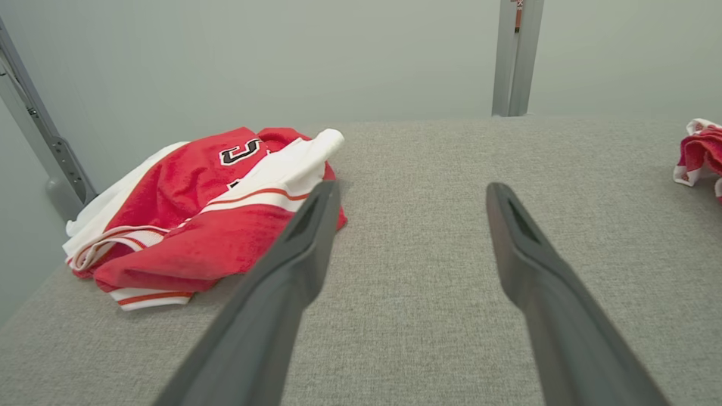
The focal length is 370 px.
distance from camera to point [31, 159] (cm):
64.4
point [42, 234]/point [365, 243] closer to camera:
point [365, 243]
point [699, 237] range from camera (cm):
23.9
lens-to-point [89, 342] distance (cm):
25.1
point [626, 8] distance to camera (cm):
59.9
